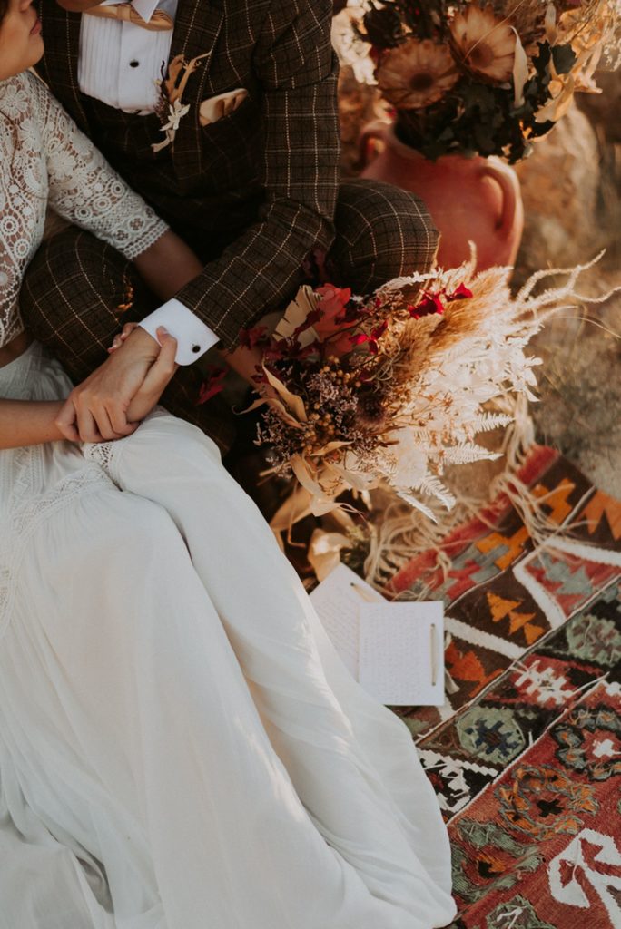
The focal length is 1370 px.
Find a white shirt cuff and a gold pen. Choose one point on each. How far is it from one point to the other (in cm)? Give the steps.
White shirt cuff: at (182, 330), depth: about 176.2 cm
Gold pen: at (433, 655), depth: about 199.2 cm
Gap across the image: about 56.9 cm
Depth gap = 199.2 - 176.2 = 23.0 cm
Total distance = sqrt(gap across the image^2 + depth gap^2) = sqrt(56.9^2 + 23.0^2) = 61.4 cm
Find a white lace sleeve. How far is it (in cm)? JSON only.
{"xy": [90, 182], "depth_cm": 184.7}
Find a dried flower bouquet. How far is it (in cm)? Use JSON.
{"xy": [396, 382], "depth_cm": 178.3}
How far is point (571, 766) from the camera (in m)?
1.840
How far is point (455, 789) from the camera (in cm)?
184.0
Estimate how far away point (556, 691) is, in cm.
193.5
